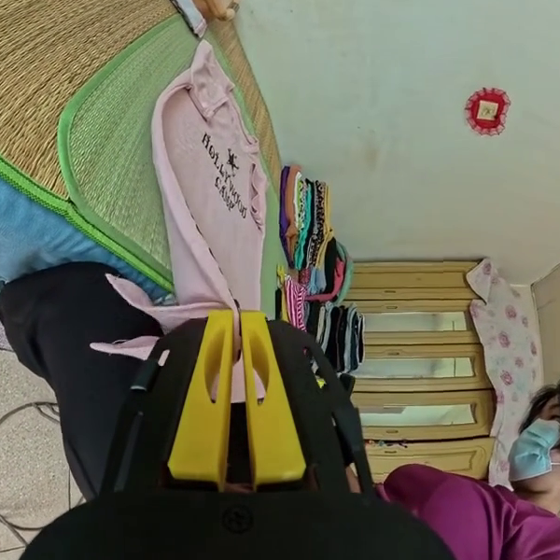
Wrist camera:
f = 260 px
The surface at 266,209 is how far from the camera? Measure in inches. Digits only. 48.7
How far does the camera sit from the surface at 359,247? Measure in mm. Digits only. 2711
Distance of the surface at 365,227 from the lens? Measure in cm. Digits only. 237.7
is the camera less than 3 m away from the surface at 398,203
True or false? true
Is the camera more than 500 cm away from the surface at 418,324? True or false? false
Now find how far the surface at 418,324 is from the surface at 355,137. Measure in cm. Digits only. 190.3
